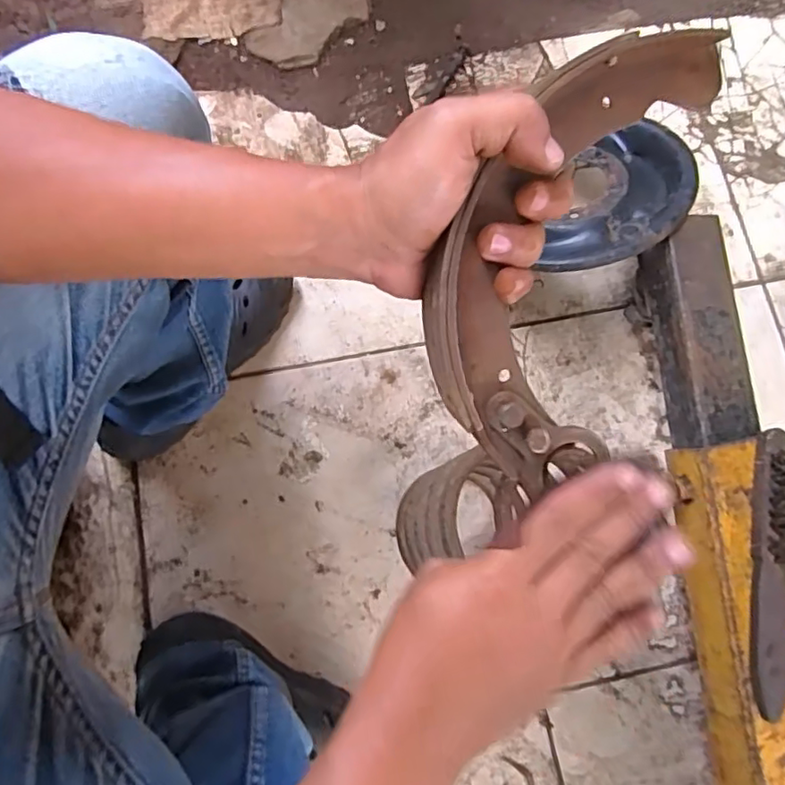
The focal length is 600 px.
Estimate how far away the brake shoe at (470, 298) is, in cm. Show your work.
Edges: (692, 29), (530, 502)
Real size across the view ≈ 22.6 cm
Size in pixels = sqrt((692 - 530)^2 + (502 - 29)^2) = 500 px
Distance = focal length * real size / size in pixels = 600 * 22.6 / 500 = 27.1 cm
